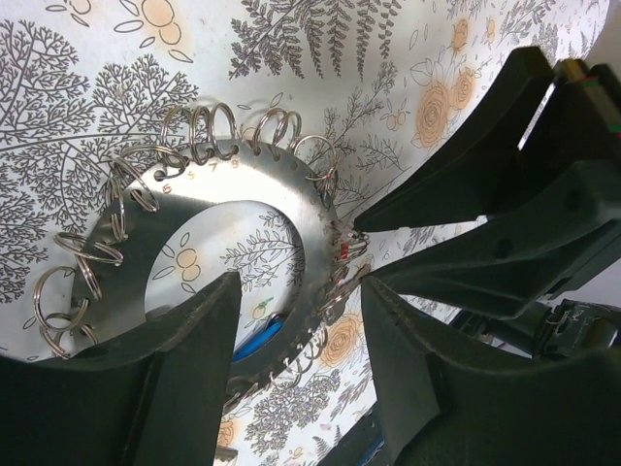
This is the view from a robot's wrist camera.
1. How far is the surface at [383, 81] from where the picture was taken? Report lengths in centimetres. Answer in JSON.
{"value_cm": 22.1}
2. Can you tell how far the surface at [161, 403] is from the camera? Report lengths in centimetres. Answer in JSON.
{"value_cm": 7.0}
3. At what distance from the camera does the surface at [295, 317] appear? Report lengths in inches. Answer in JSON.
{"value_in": 8.9}
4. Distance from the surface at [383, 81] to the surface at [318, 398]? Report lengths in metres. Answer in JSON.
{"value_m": 0.220}
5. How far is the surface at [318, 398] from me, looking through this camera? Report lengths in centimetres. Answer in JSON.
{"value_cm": 27.9}
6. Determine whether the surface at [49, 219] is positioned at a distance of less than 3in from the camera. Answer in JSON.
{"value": false}
